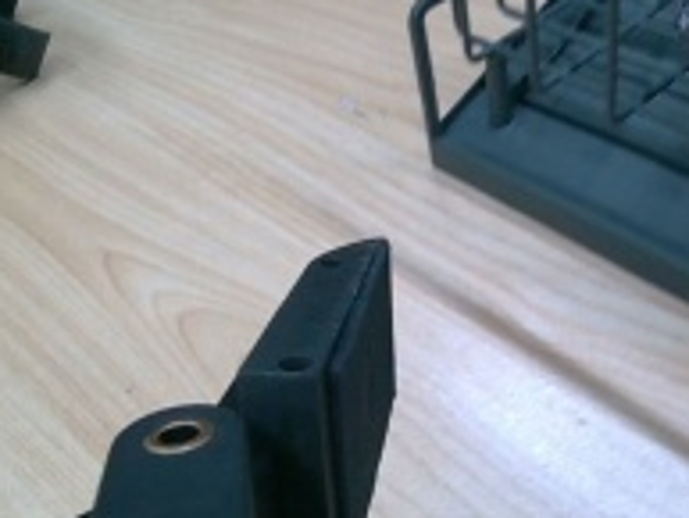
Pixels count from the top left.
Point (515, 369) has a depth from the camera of twenty-one centimetres.
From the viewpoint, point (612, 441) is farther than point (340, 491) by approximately eleven centimetres.
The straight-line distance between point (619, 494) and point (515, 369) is five centimetres.
